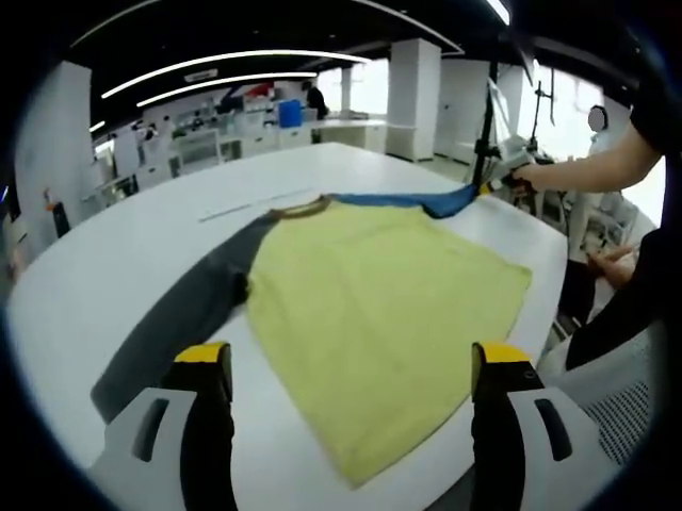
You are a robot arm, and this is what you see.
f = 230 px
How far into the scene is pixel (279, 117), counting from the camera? That's 227.6 cm.
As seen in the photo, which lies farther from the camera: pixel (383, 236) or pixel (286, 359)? I'd go with pixel (383, 236).
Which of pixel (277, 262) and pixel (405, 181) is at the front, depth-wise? Pixel (277, 262) is nearer.
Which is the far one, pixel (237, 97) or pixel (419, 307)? That's pixel (237, 97).
